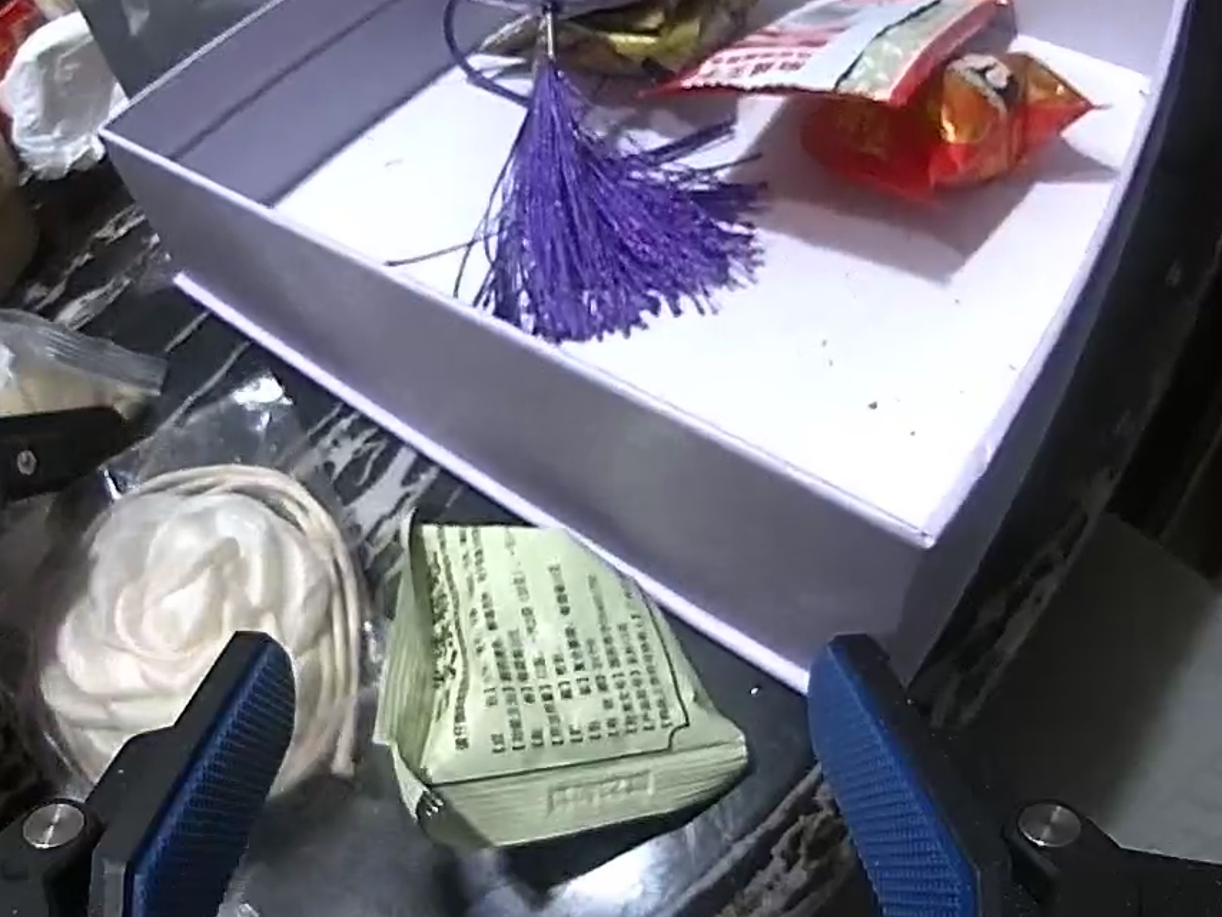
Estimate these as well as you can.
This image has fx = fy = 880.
In the horizontal range covered by the pale green packet located at [541, 704] and the red snack packet located at [986, 110], is the pale green packet located at [541, 704] at the left or right end? Format: JSON
Answer:
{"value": "left"}
If the frame were rotated by one half-turn, where would the pale green packet located at [541, 704] sit relative to the red snack packet located at [986, 110], right or left? Format: JSON
Answer:
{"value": "right"}
